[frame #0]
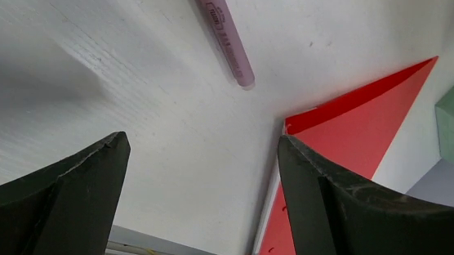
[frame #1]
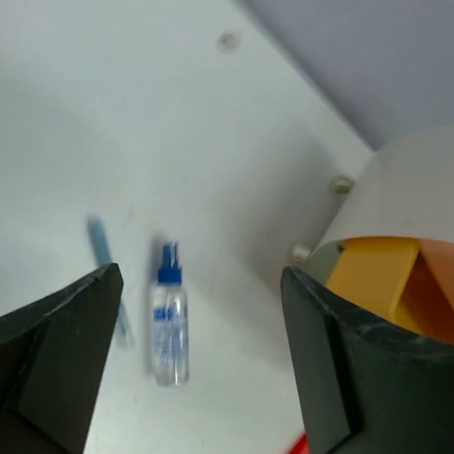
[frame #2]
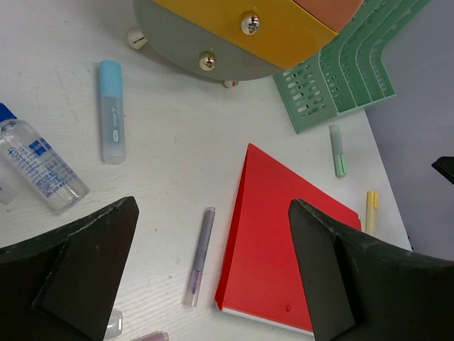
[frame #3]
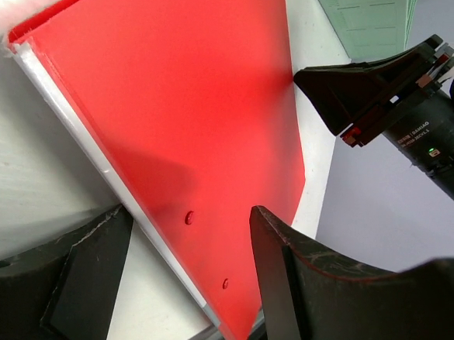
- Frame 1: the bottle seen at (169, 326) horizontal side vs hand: Left
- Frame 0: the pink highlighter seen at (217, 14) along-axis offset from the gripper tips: 0.050 metres
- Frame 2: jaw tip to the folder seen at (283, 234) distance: 0.306 metres
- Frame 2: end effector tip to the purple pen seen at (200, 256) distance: 0.205 metres
